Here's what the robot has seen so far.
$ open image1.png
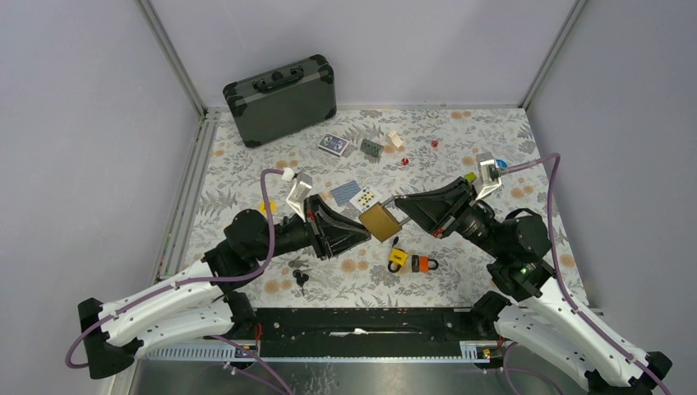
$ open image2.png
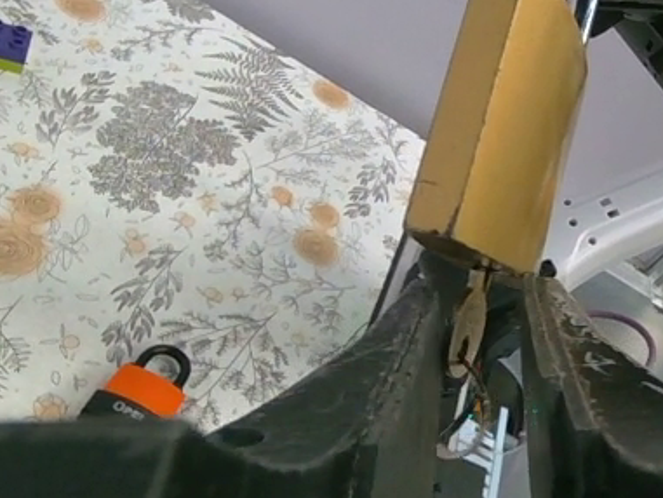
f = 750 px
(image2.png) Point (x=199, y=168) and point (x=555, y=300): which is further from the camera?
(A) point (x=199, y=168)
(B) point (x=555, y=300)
A
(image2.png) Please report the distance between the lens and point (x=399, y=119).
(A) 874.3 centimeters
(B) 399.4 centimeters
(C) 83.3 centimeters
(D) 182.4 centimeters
C
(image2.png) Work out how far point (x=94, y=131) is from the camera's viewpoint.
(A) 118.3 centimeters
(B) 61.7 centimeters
B
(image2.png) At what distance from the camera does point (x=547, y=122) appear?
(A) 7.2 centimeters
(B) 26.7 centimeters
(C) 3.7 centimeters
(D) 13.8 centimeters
D
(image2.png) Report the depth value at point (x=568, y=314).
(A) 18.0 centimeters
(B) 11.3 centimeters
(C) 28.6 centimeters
B
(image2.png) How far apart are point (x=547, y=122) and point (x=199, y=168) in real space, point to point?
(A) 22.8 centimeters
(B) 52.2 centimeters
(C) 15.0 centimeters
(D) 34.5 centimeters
B
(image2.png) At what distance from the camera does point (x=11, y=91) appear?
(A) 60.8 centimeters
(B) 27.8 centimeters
A
